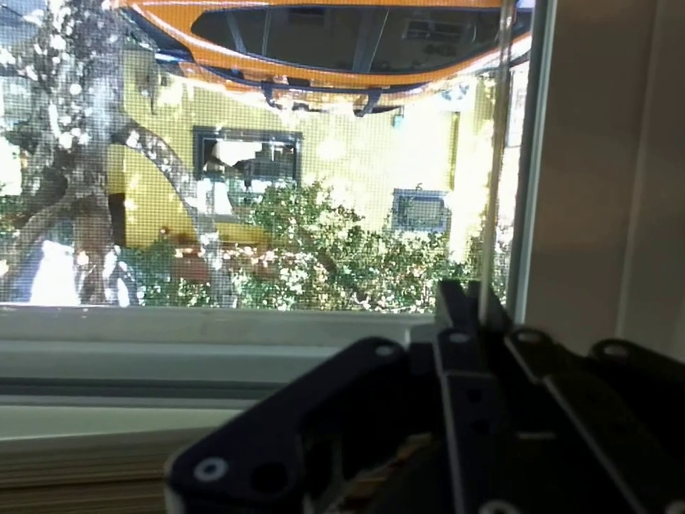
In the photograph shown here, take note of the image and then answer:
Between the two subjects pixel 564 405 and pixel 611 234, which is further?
pixel 611 234

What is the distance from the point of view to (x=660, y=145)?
17.5cm

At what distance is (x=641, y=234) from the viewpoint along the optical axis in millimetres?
181

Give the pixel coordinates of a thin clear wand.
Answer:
(494, 178)

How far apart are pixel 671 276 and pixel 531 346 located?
0.09 m

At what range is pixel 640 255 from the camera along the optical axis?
182 millimetres

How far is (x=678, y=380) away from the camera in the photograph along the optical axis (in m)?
0.11

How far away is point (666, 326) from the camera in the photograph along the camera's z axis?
7.22 inches

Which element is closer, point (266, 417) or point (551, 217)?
point (266, 417)

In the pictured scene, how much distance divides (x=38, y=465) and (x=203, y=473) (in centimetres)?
9.1

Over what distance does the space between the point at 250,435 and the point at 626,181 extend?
15.5cm

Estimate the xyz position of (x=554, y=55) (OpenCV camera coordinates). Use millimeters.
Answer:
(72, -68, 174)

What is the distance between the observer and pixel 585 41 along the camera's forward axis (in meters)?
0.17

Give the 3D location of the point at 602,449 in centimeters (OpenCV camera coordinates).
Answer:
(4.1, 3.1, 8.1)

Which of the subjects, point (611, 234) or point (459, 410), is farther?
point (611, 234)

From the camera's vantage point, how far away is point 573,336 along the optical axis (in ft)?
0.62

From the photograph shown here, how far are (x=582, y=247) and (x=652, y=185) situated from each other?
0.103 ft

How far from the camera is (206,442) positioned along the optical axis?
0.09 metres
